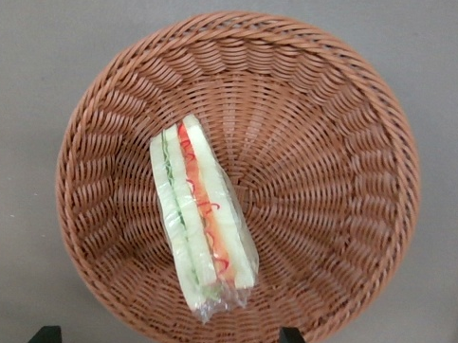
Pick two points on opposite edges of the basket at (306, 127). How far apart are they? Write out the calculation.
Real size: about 28.7 cm
Edges: (56, 185), (418, 185)
Size in the image = 418 - 56 = 362 px
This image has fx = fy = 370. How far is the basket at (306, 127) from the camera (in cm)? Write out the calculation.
Depth = focal length * real size / size in the image = 370 * 28.7 / 362 = 29.3 cm
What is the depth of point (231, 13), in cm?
25.3
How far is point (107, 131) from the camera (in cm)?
30.8
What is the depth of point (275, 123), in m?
0.316
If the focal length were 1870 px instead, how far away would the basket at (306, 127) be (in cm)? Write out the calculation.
Depth = focal length * real size / size in the image = 1870 * 28.7 / 362 = 148.3 cm
